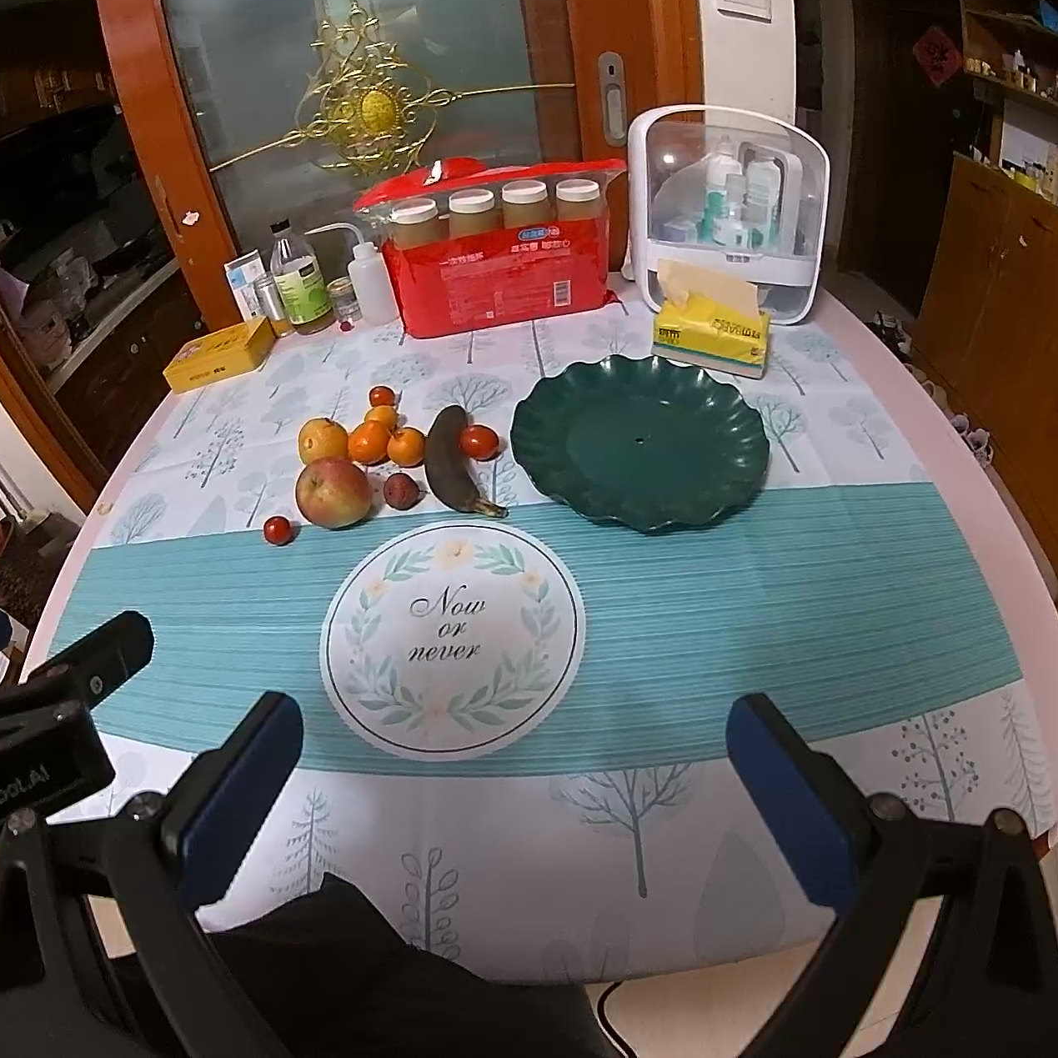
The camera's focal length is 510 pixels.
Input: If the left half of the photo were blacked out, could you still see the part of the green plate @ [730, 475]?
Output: Yes
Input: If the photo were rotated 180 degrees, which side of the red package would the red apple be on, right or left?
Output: Right
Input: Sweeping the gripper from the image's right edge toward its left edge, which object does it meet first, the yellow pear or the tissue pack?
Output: The tissue pack
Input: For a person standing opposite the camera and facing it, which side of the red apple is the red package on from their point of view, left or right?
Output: Left
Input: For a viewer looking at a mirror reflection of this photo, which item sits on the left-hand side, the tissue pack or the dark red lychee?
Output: The tissue pack
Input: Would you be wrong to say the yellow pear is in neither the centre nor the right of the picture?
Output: No
